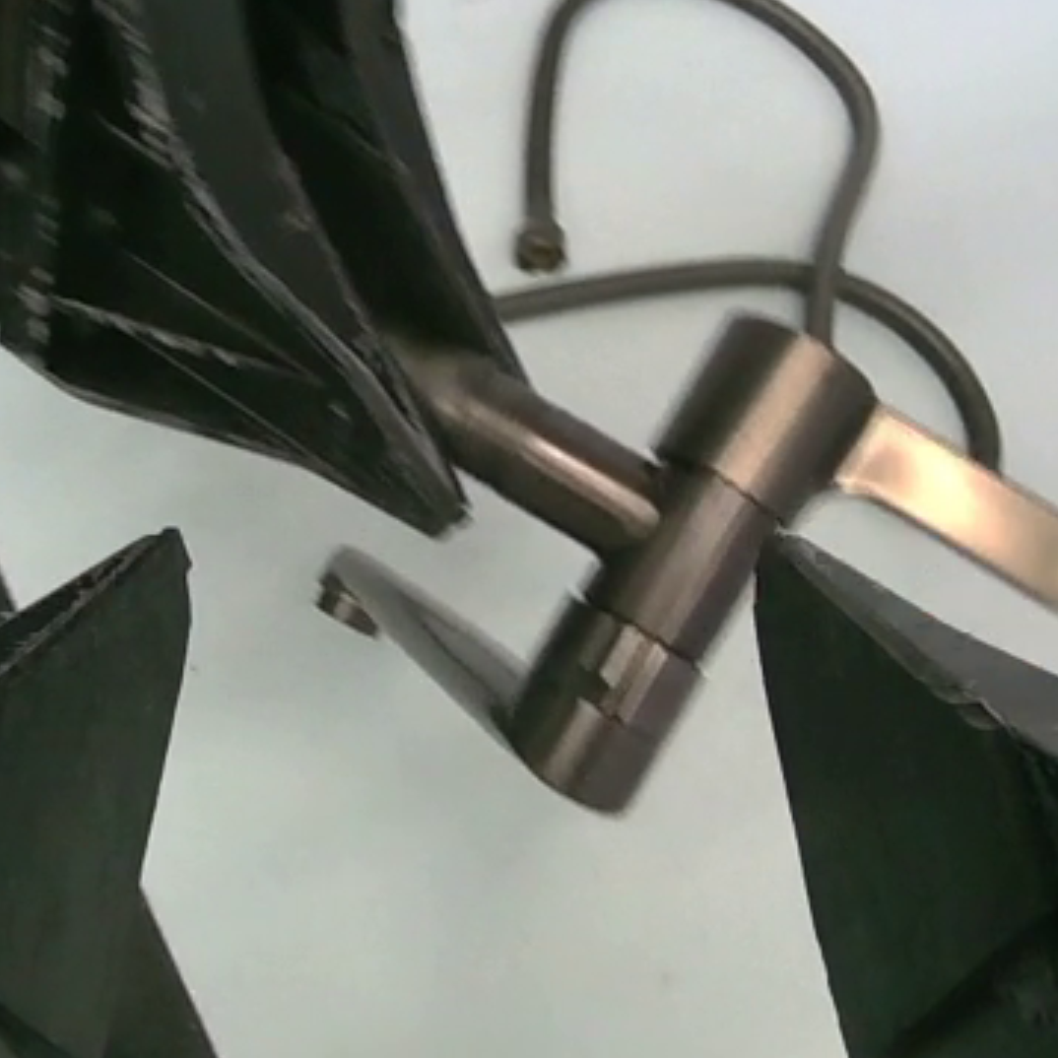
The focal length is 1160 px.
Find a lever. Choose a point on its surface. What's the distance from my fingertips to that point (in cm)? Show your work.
Where the fingertips would meet: pixel (470, 560), depth ≈ 14.9 cm
Lever: pixel (778, 424), depth ≈ 19.3 cm
Forward = object depth - fingertip depth = 19.3 - 14.9 = 4.4 cm
Right of the fingertips ≈ 5.1 cm
Down from the fingertips ≈ -1.8 cm
Straight-line distance = √(forward² + right² + down²) = √(4.4² + 5.1² + (-1.8)²) = 7.0 cm
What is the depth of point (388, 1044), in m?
0.35
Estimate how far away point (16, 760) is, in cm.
9.8
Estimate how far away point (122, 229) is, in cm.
18.4
